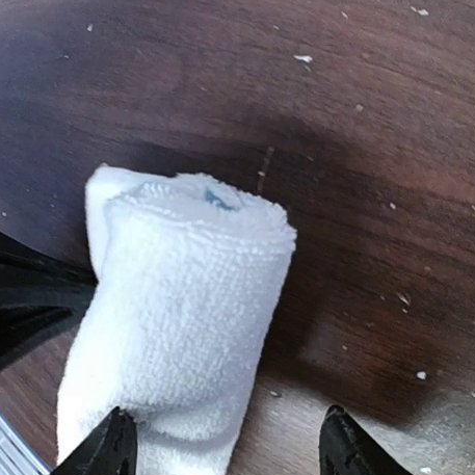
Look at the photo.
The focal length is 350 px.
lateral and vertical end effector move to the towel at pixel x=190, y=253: Left 0.9cm, then up 5.0cm.
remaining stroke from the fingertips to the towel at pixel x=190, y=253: 1.3cm.
